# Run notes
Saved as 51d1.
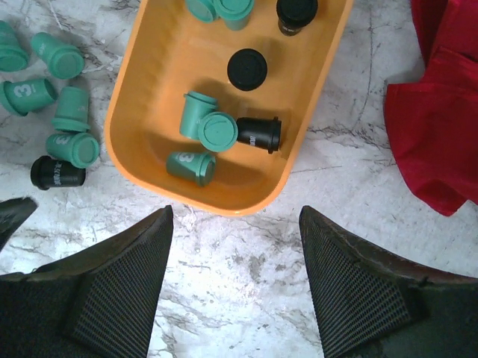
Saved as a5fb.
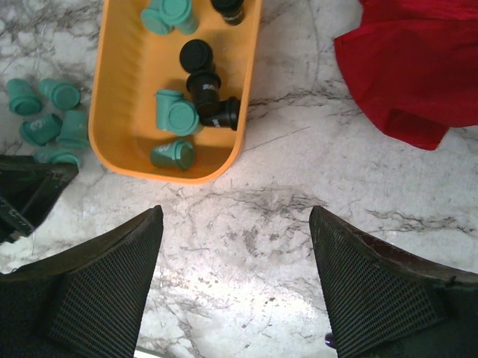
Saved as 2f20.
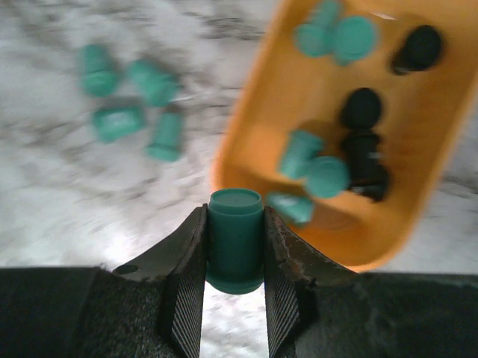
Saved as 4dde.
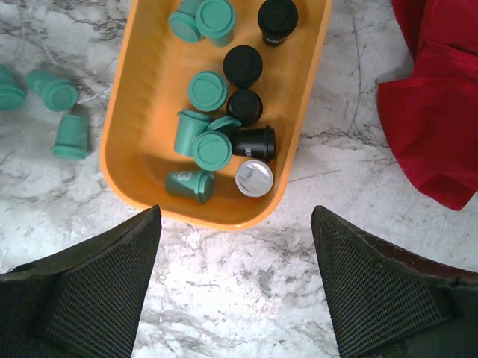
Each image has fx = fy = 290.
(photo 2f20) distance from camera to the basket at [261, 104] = 28.2cm
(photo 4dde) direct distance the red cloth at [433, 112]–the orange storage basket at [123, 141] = 29.2cm
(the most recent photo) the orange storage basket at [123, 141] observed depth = 27.7cm
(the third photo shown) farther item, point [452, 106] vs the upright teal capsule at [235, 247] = point [452, 106]
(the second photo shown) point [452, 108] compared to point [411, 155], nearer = point [452, 108]
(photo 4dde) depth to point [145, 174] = 30.5cm
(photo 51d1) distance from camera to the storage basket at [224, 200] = 27.3cm
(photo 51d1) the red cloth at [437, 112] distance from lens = 27.9cm
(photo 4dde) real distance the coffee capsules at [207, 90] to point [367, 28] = 17.9cm
